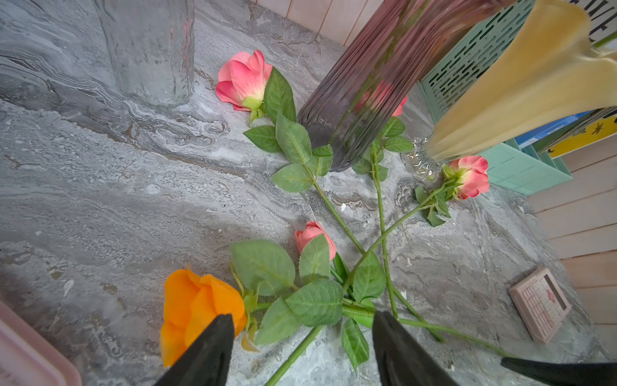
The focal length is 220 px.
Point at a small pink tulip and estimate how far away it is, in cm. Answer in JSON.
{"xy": [245, 73], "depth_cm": 24.7}
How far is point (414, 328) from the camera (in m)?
0.26
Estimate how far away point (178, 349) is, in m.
0.13
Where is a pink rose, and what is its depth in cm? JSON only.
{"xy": [313, 229], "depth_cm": 21.9}
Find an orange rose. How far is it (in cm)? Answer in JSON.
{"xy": [202, 298], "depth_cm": 14.0}
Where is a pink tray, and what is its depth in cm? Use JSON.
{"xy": [50, 373], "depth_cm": 11.8}
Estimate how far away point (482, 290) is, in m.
0.34
